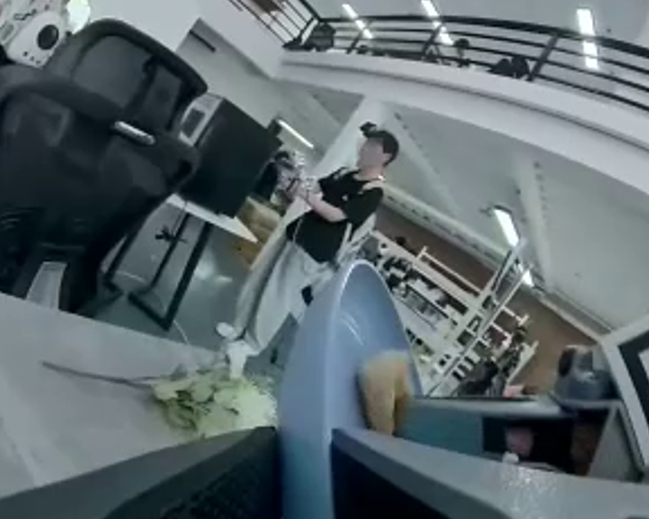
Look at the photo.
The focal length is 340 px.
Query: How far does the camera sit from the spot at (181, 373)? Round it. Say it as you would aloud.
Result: forty-five centimetres
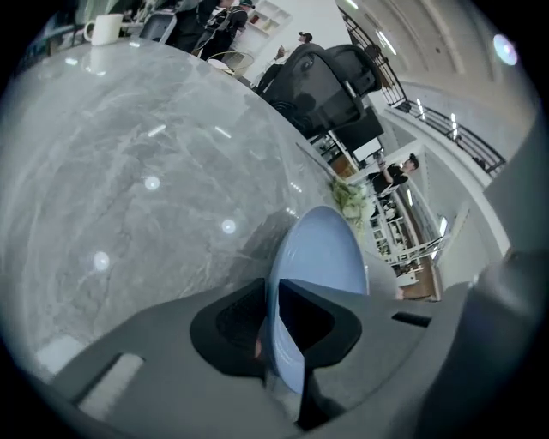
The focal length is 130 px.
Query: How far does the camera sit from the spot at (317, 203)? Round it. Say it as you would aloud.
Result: twenty-seven centimetres
